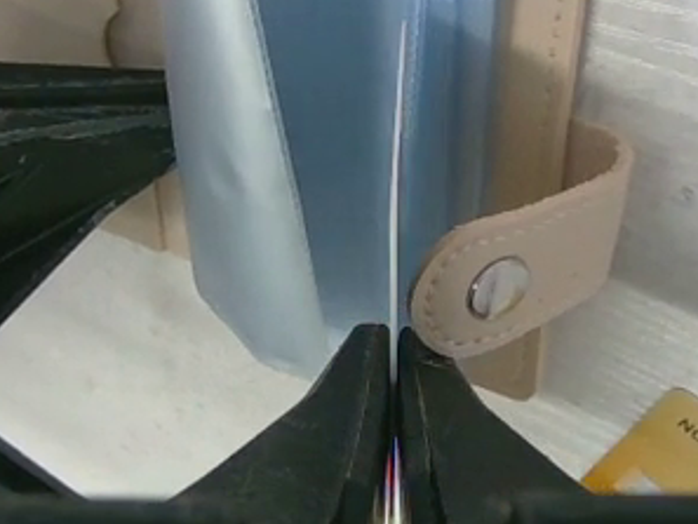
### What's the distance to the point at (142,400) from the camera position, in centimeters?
Maybe 28.6 cm.

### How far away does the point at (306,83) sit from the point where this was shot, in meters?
Roughly 0.160 m from the viewpoint.

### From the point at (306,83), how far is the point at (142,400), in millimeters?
About 155 mm.

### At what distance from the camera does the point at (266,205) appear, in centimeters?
It's 17.4 cm away.

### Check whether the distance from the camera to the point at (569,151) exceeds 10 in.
No

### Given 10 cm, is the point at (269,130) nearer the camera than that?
No

